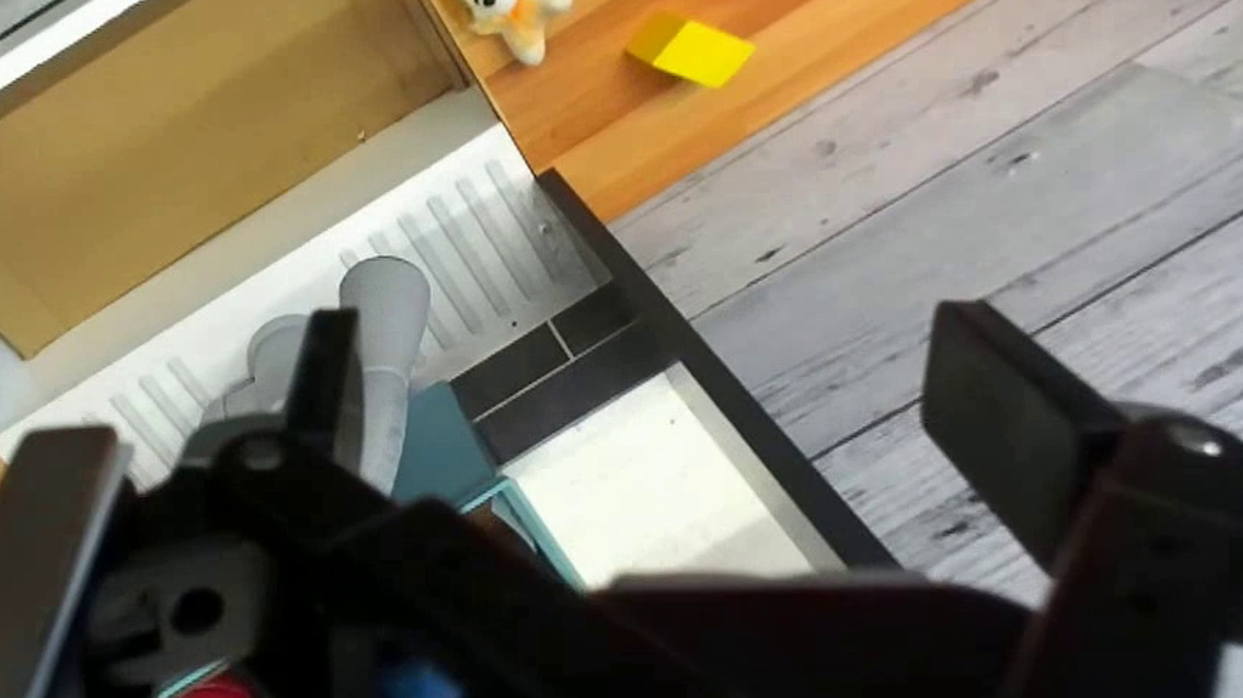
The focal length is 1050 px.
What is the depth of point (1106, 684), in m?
0.075
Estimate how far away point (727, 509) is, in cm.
52.1
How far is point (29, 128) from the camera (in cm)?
59.1
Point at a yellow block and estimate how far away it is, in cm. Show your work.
Position in the image: (691, 50)
Endpoints: (638, 30), (739, 68)
Size in the image = √((739 − 638)² + (68 − 30)²) = 108 px
True size ≈ 5.3 cm
Depth = focal length × true size ÷ size in the image = 1050 × 5.3 ÷ 108 = 51.5 cm
